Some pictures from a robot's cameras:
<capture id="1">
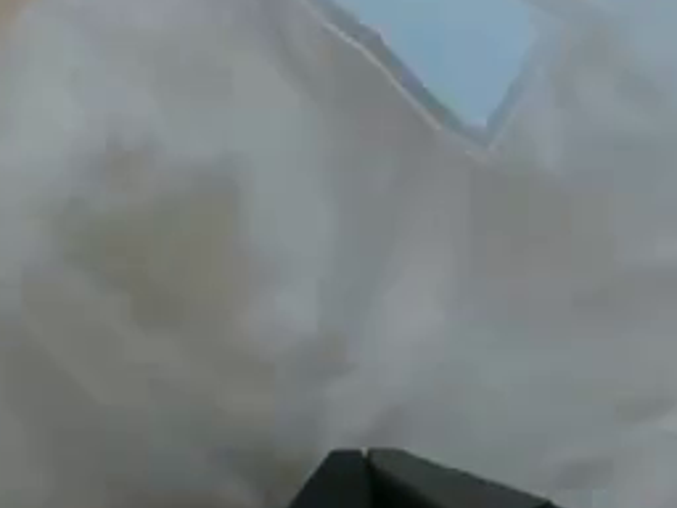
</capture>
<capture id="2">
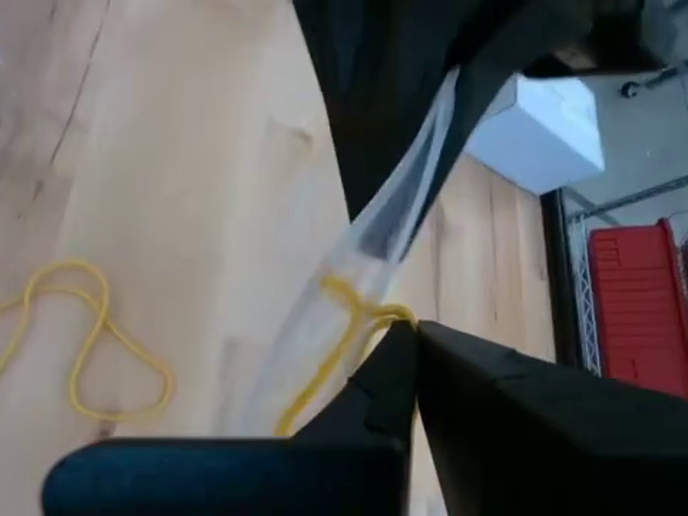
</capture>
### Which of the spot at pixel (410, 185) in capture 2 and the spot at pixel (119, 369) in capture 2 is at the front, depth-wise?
the spot at pixel (410, 185) in capture 2

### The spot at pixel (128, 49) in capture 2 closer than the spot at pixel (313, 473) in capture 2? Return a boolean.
false

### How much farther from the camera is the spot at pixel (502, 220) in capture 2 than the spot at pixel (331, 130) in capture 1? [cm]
34.5 centimeters

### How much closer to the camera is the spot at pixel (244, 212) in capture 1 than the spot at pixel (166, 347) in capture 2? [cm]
12.2 centimeters

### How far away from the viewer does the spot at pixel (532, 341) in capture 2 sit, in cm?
approximately 45.3 centimeters

